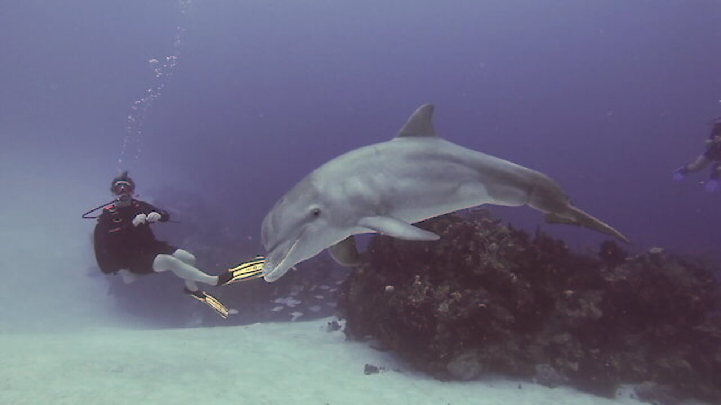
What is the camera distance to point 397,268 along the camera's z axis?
9.60m

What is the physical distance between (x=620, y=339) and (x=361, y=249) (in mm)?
19120

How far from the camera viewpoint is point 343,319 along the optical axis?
12891 mm

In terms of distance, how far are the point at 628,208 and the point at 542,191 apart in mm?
60153

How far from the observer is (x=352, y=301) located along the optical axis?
10.6m

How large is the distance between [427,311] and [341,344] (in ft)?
9.76

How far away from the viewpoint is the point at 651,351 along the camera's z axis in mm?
9172

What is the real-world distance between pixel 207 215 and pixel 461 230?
24281mm

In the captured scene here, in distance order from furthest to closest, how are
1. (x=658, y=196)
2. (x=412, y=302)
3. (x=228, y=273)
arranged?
1. (x=658, y=196)
2. (x=412, y=302)
3. (x=228, y=273)

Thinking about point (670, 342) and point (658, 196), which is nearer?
point (670, 342)

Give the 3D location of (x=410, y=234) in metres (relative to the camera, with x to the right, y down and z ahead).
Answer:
(0.43, 0.28, 3.67)

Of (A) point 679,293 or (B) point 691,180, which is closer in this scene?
(A) point 679,293

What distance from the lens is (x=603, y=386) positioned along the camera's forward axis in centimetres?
866

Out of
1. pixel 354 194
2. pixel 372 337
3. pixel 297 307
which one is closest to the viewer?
pixel 354 194

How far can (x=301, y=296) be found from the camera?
1717cm

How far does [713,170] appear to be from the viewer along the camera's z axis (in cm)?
1327

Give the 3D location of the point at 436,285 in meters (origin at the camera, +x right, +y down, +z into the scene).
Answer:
(1.58, 1.72, 8.77)

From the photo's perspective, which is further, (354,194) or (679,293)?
(679,293)

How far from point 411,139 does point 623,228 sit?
5251 centimetres

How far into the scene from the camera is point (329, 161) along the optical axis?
184 inches

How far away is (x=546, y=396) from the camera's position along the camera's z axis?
7.95 meters

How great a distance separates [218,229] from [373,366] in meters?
20.3

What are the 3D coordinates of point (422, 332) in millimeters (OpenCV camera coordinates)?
(1251, 2621, 8508)
